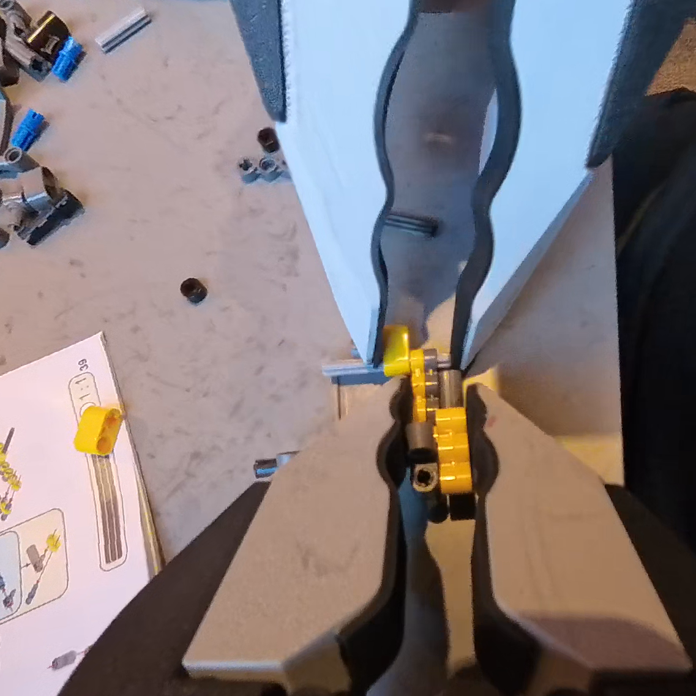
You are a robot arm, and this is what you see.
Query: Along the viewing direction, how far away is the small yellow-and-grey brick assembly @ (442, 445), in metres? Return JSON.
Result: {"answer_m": 0.124}
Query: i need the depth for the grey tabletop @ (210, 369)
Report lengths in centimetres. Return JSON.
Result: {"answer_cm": 17.9}
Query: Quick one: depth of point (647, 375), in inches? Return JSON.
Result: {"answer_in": 5.7}
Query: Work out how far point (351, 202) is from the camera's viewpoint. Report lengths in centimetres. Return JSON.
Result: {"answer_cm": 12.5}
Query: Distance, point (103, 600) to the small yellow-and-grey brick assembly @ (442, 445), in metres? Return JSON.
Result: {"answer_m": 0.110}
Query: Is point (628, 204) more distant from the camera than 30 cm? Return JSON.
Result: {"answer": false}
